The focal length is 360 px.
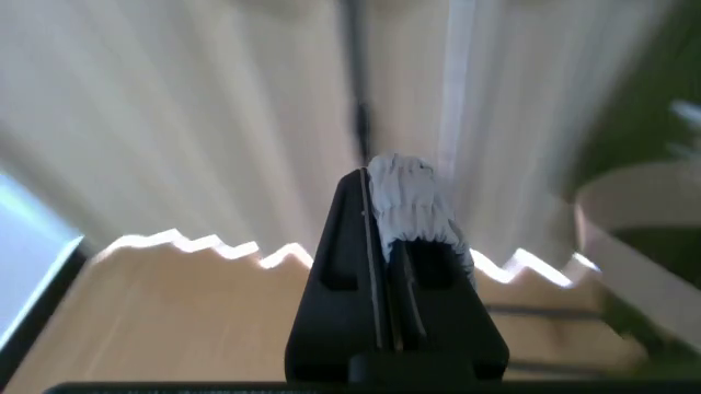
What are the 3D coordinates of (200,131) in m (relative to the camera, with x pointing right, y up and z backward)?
(-0.372, 0.168, -0.901)

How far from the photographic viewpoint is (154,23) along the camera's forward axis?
2.225ft

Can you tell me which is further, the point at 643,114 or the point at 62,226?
the point at 62,226

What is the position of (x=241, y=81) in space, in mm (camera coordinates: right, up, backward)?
(-231, 254, -772)

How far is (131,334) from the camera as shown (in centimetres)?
126.3

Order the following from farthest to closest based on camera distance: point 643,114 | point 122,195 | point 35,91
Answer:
point 122,195 > point 35,91 > point 643,114

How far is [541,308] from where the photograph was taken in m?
1.125

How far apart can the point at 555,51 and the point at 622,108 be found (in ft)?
0.556

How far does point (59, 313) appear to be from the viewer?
4.417 ft

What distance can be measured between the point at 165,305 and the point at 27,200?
57.8 centimetres

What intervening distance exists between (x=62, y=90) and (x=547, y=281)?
147.3cm

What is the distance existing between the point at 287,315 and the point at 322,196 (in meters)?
0.460

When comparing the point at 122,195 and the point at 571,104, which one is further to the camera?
the point at 122,195

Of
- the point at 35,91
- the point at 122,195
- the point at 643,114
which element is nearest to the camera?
the point at 643,114

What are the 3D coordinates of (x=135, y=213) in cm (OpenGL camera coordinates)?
(-75.7, -5.7, -126.0)

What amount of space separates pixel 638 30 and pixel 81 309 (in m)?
1.832

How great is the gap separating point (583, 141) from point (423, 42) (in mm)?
430

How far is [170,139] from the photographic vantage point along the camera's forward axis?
3.064 ft

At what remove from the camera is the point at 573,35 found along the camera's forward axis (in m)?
0.613

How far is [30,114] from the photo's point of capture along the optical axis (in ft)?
2.963

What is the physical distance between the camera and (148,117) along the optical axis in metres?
0.877

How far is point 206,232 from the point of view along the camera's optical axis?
131.8cm

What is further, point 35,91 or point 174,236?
point 174,236
